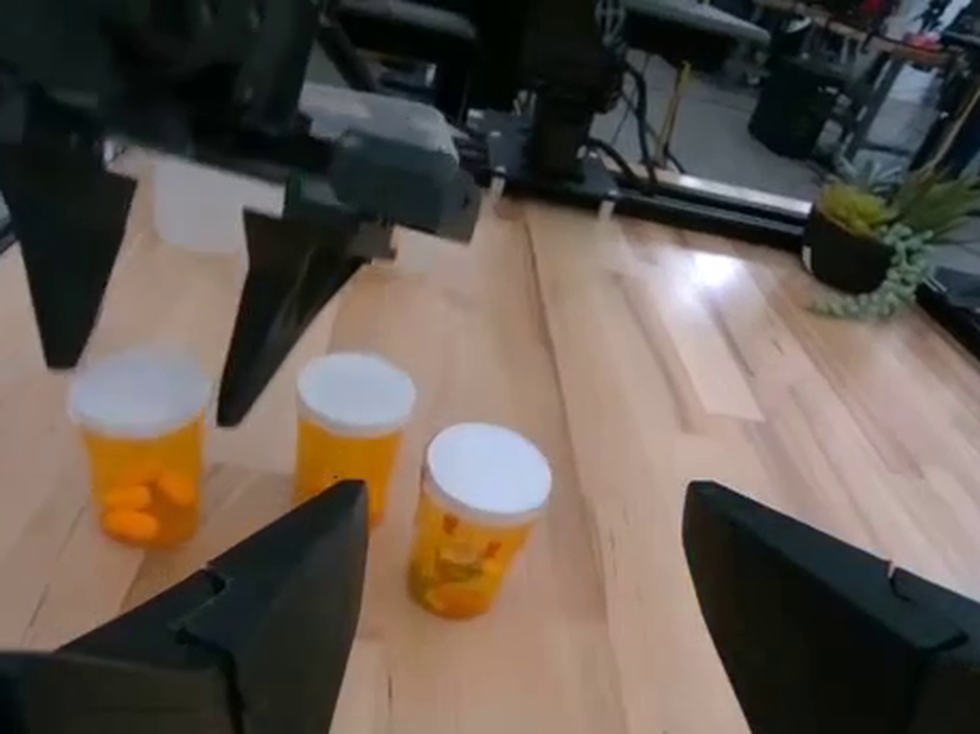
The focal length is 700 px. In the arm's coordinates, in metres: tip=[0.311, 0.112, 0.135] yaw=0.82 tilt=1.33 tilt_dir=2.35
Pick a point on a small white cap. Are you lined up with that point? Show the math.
Small white cap: pixel (144, 391)
Going straight down, the gripper lands: below the image
Error right in the image ≈ -0.112 m
Error up in the image ≈ 0.120 m
Image right, in the arm's axes = (cos(yaw), sin(yaw)) = (cos(0.82), sin(0.82)) = (0.682, 0.731)
Image up, in the arm's axes = (-sin(yaw), cos(yaw)) = (-0.731, 0.682)
Move = error right * image right + error up * image up = -0.112 * (0.682, 0.731) + 0.120 * (-0.731, 0.682) = (-0.164, 0.000) m
Goal = tip + move = (0.311, 0.112) + (-0.164, 0.000) = (0.147, 0.112) m
Distance to move = sqrt((-0.164)^2 + 0.000^2) = 0.164 m
Lined up (within 0.02 m)? 0.164 >= 0.02, so no
